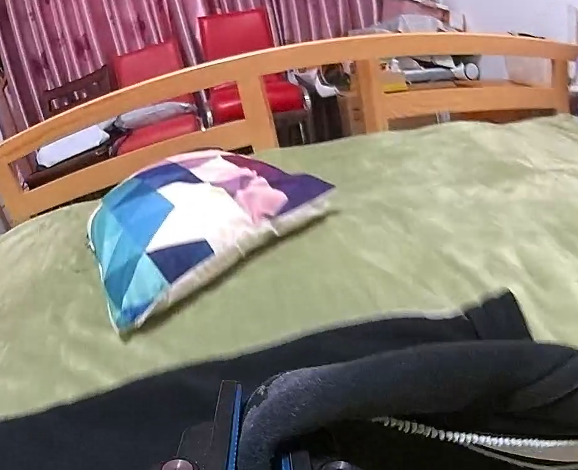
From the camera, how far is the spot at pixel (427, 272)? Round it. It's roughly 45 centimetres from the lens.
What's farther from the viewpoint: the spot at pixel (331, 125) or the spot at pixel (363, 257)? It would be the spot at pixel (331, 125).
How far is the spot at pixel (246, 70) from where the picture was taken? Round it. It's 81 centimetres away.
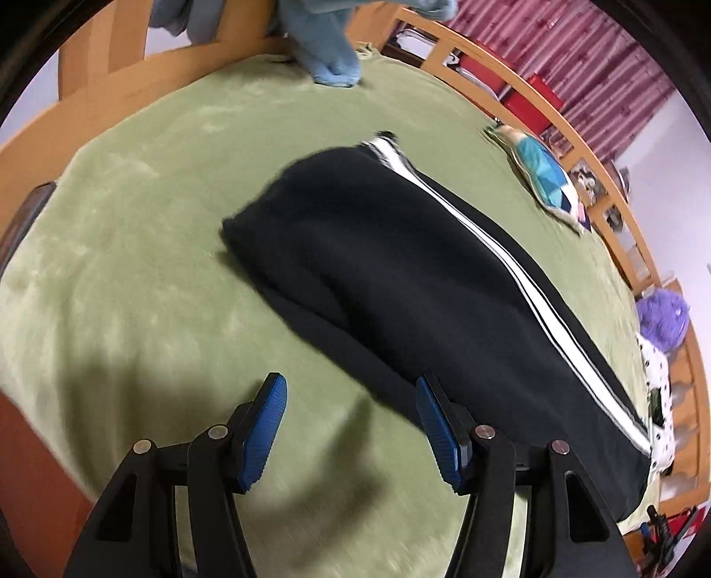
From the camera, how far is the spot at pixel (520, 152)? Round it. It's roughly 54 centimetres from the lens.
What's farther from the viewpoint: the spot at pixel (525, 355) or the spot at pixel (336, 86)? It would be the spot at pixel (336, 86).
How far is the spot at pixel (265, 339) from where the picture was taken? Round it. It's 14 centimetres away.
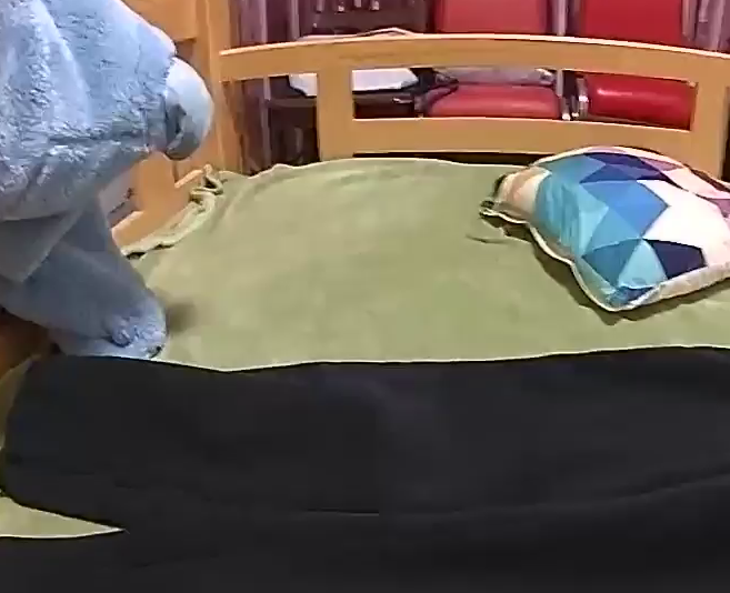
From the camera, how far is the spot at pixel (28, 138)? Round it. It's roughly 49 centimetres from the lens.
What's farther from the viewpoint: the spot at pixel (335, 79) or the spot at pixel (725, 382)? It would be the spot at pixel (335, 79).
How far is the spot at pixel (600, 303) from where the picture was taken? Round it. It's 70 centimetres away.
